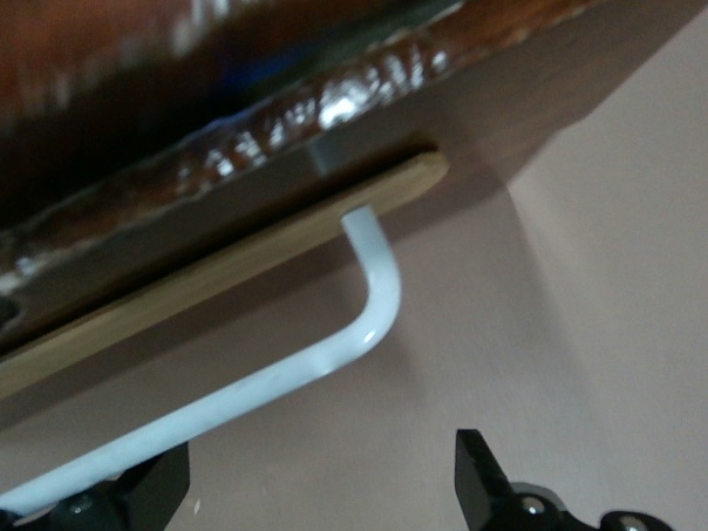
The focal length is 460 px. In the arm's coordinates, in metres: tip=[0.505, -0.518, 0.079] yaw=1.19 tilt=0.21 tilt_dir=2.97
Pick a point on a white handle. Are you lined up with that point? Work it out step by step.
White handle: at (327, 355)
Where the gripper would land: (339, 413)
Offset right in the picture ≈ 0.010 m (as if seen from straight overhead; perspective puts the point's pixel left of the landing spot)
Offset up in the picture ≈ 0.039 m
Picture right, in the arm's axes = (cos(yaw), sin(yaw)) = (cos(1.19), sin(1.19)) = (0.372, 0.928)
Picture up, in the arm's axes = (-sin(yaw), cos(yaw)) = (-0.928, 0.372)
Move = offset right × picture right + offset up × picture up = 0.010 × (0.372, 0.928) + 0.039 × (-0.928, 0.372) = (-0.032, 0.024) m
Target = tip + move = (0.505, -0.518) + (-0.032, 0.024) = (0.473, -0.494) m
Distance to move = √((-0.032)² + 0.024²) = 0.040 m
Lined up (within 0.02 m)? 0.040 ≥ 0.02, so no
